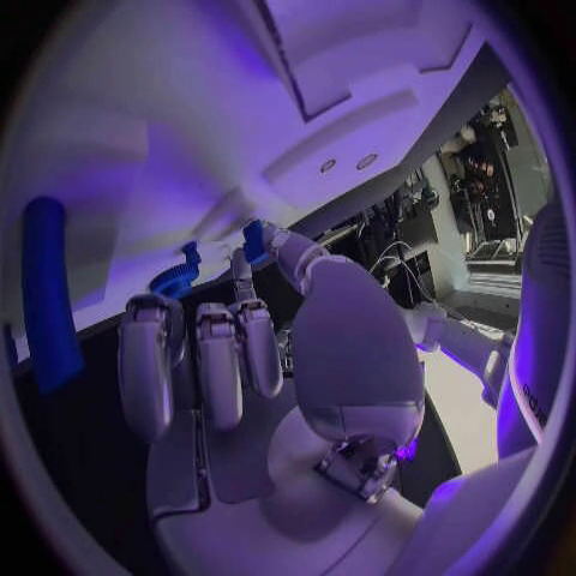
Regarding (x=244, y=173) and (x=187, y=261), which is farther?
(x=187, y=261)

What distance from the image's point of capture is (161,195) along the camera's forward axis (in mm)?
62

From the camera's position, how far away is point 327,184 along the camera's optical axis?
141 mm

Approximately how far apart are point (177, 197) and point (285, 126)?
65 millimetres

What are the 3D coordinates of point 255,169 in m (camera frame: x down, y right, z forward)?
(-0.058, -0.018, 0.089)

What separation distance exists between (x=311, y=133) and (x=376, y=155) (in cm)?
8.0

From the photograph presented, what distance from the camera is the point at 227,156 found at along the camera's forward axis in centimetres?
6.8

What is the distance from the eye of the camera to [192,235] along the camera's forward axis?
11.9cm

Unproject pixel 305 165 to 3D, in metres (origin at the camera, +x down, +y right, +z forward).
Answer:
(-0.064, 0.014, 0.092)

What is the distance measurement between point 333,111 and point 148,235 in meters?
0.126

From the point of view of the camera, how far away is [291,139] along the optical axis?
0.078m

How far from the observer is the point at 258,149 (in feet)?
0.245

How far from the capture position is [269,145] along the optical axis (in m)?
0.075

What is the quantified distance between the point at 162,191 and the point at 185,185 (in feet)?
0.040

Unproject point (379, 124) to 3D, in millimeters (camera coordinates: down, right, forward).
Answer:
(-83, 61, 71)

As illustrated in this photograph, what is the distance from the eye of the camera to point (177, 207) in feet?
0.255

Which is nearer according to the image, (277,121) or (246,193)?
(277,121)

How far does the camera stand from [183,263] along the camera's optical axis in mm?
154

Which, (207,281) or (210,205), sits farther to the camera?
(207,281)

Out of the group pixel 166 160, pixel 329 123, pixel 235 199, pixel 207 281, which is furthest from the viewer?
pixel 207 281

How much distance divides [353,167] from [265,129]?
0.098m

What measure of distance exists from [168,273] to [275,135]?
0.478ft

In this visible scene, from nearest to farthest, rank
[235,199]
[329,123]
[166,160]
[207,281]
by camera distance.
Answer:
[166,160] < [329,123] < [235,199] < [207,281]
